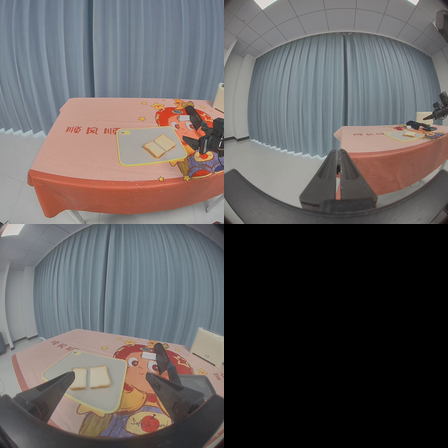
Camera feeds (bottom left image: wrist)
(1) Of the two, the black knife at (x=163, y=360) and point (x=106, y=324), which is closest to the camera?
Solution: the black knife at (x=163, y=360)
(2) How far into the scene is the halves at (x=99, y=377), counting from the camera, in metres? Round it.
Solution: 0.20 m
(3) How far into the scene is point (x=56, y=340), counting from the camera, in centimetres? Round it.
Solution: 44 cm
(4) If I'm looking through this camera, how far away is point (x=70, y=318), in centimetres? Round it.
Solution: 137 cm
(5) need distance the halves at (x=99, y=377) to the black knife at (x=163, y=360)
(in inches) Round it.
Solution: 8 in
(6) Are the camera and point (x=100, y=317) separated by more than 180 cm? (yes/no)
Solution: no
